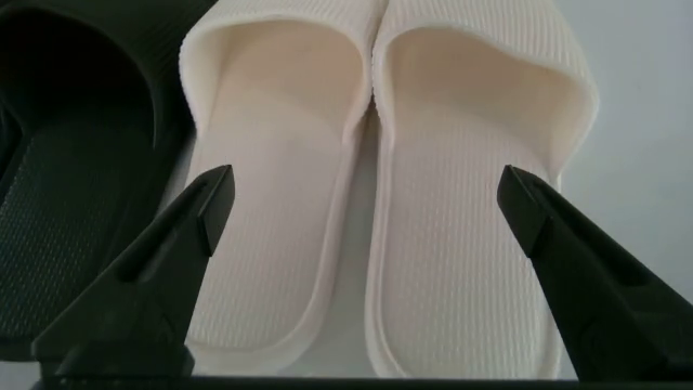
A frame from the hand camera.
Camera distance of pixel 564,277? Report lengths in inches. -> 3.4
